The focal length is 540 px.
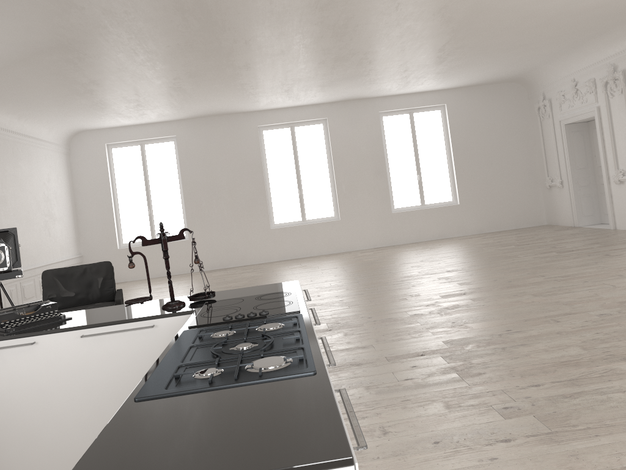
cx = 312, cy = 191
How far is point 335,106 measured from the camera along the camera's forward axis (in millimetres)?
13832

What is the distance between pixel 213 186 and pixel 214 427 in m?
12.5

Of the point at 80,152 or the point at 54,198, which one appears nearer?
the point at 54,198

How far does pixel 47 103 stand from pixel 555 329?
935 centimetres

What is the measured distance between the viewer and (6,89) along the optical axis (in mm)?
8782

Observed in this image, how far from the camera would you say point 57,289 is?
21.2 feet

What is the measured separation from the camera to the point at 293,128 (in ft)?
45.5

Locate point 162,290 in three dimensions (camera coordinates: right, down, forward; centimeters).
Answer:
(-299, 196, 1076)

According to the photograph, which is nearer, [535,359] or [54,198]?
[535,359]

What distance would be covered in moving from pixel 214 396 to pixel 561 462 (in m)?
1.95

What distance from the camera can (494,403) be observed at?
333 cm

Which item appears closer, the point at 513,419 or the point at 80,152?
the point at 513,419

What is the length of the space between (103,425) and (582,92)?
39.0ft

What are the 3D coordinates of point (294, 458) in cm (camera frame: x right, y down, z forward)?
(-4, 52, 105)

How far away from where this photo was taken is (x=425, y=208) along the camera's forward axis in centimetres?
1393

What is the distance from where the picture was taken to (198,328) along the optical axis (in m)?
2.35

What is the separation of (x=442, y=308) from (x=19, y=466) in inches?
174

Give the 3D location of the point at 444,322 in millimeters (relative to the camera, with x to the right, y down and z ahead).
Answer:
(1318, 1316, 5431)

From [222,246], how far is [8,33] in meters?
7.94

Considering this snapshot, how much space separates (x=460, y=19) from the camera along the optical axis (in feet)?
26.7

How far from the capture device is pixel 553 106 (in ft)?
42.9

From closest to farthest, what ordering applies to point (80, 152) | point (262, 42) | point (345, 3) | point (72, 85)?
point (345, 3) → point (262, 42) → point (72, 85) → point (80, 152)

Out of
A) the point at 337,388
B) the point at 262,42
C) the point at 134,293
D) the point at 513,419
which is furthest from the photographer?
the point at 134,293
